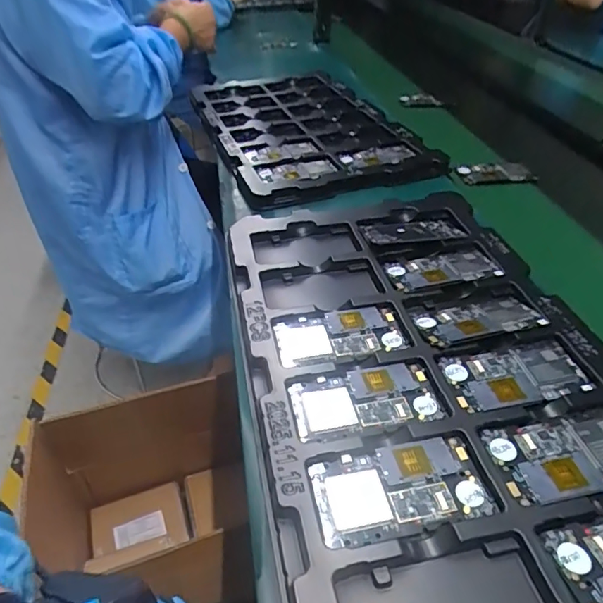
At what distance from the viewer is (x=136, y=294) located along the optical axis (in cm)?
105.1

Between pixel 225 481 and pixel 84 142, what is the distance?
0.726m

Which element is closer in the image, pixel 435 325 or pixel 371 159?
pixel 435 325

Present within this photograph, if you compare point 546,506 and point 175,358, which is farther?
point 175,358

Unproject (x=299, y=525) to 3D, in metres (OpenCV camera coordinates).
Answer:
(-0.002, 0.155, 0.334)

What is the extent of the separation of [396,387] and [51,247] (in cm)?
92.7

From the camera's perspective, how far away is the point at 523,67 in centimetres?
154.4

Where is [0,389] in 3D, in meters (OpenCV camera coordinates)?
(-0.868, 0.253, 1.398)

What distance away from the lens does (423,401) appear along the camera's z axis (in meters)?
0.427

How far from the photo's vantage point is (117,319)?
43.40 inches

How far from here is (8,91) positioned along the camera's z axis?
2.904ft

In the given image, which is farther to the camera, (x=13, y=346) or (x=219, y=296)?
(x=13, y=346)

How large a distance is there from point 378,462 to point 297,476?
6.5 cm

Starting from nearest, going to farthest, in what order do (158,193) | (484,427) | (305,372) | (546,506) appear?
(546,506), (484,427), (305,372), (158,193)

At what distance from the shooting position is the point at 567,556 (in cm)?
31.9

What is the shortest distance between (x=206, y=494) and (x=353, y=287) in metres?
0.645

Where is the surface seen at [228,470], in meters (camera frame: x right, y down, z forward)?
(-0.149, 0.347, 0.991)

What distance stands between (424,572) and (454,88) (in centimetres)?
109.4

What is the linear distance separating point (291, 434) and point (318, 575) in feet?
0.359

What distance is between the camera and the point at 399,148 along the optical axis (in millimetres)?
856

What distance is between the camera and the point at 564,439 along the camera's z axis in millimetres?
393

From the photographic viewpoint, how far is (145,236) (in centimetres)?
101.0

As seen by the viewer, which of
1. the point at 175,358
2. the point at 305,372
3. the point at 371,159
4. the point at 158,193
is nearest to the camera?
the point at 305,372
